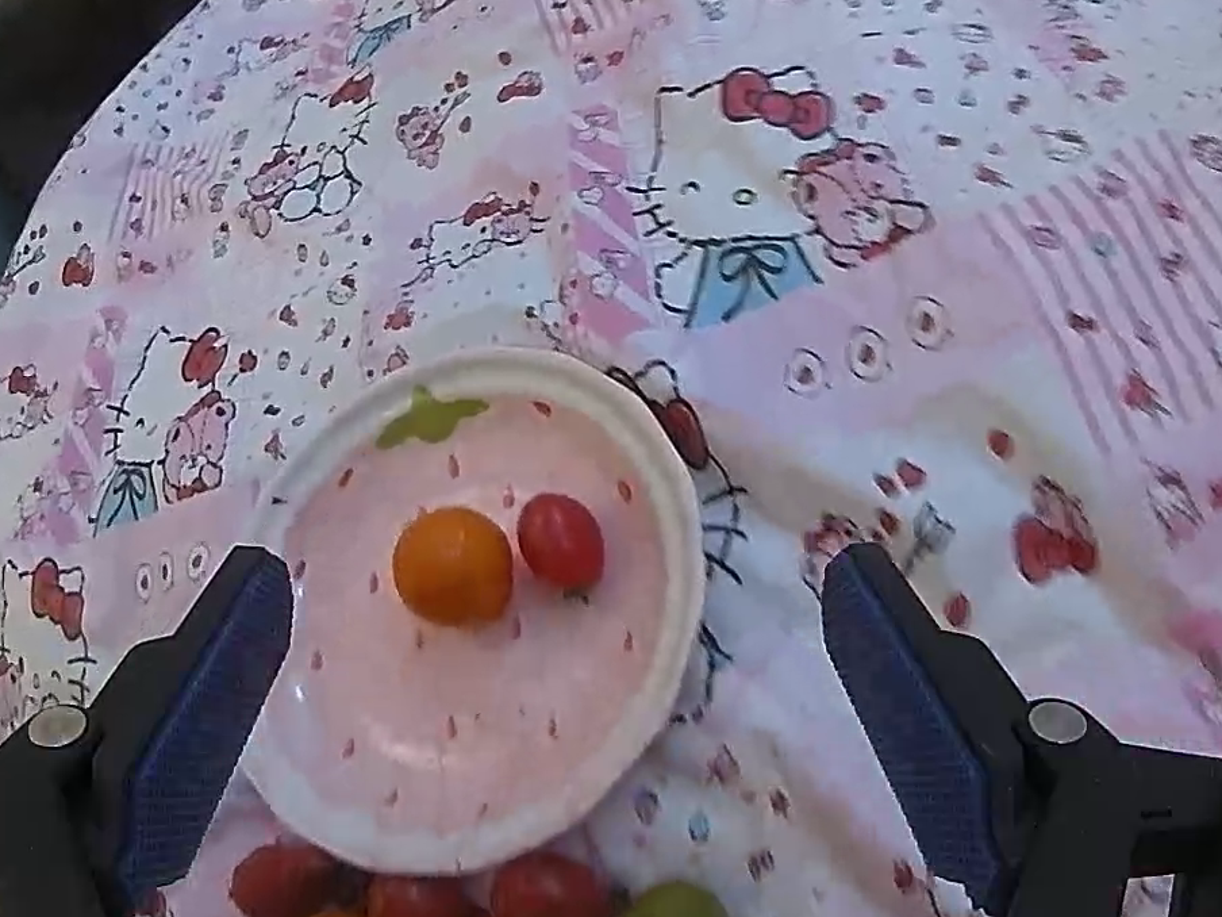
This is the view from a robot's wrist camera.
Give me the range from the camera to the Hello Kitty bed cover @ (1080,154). 24.9 centimetres
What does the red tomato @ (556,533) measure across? 2.9 centimetres
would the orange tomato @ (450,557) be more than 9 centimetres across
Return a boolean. false
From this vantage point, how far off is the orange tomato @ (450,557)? 26.9 centimetres
